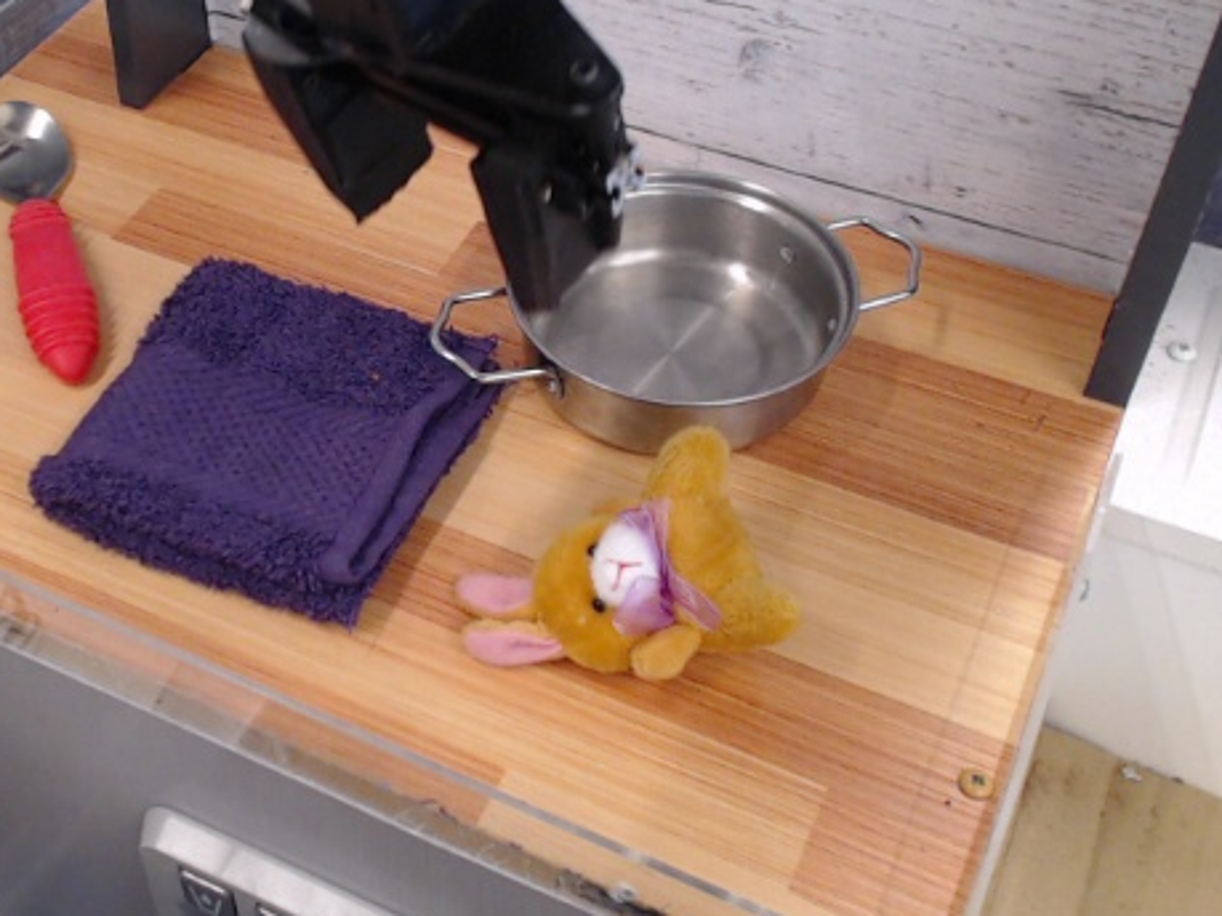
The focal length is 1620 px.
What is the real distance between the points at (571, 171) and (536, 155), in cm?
0.7
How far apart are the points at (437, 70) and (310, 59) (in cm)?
5.0
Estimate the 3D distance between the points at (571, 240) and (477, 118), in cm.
3.4
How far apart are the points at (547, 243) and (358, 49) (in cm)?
5.0
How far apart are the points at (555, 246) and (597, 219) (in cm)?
2.7
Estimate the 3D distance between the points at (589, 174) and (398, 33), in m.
0.043
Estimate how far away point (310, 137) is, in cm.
34.4
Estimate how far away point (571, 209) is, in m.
0.303
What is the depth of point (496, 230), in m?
0.312
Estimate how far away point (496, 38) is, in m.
0.291
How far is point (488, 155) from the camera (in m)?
0.300
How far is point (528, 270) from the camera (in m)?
0.316
